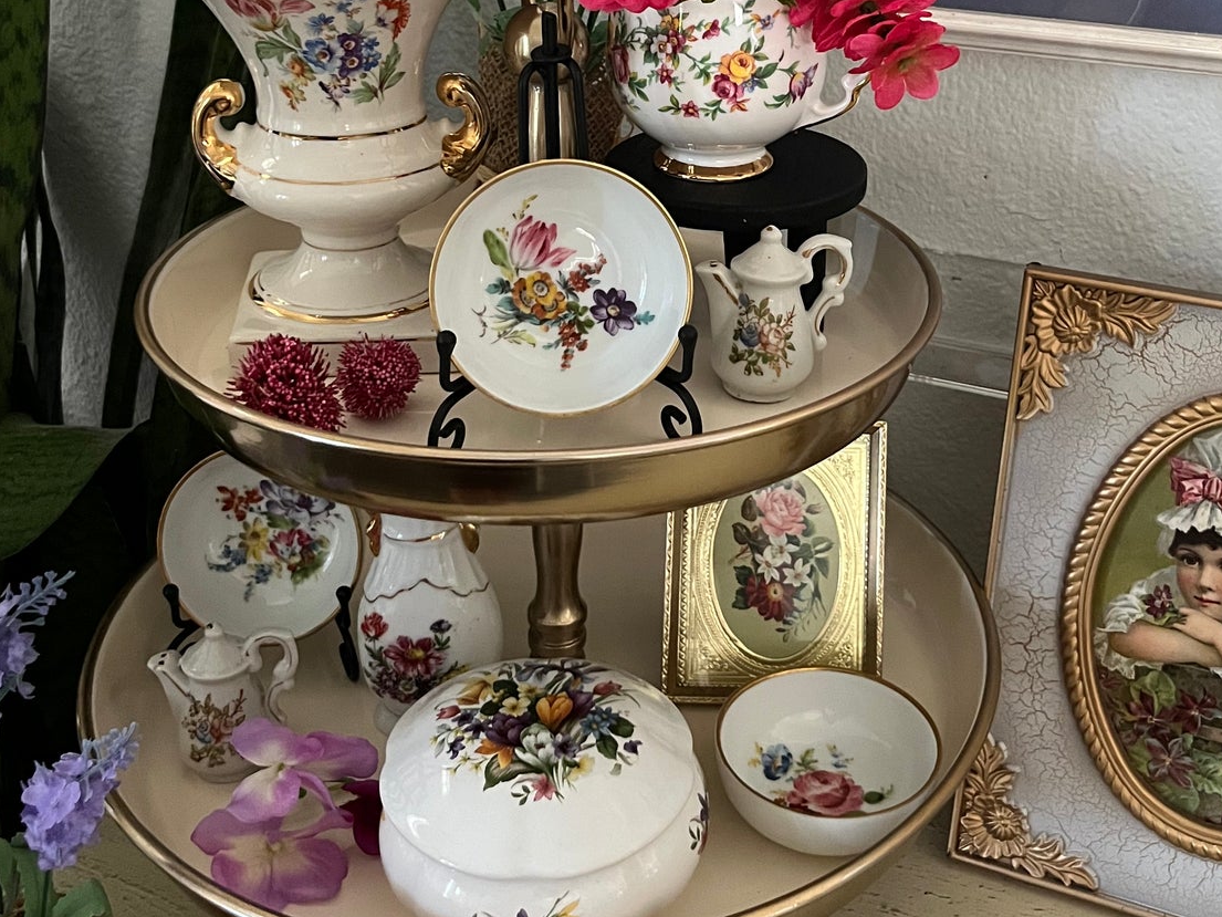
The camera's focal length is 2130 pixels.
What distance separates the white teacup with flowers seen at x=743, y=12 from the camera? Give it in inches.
29.9 inches

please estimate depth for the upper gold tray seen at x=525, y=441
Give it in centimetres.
74.3 centimetres

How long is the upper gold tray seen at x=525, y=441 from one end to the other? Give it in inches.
9.9 inches

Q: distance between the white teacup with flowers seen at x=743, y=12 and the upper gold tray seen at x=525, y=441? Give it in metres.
0.170 metres

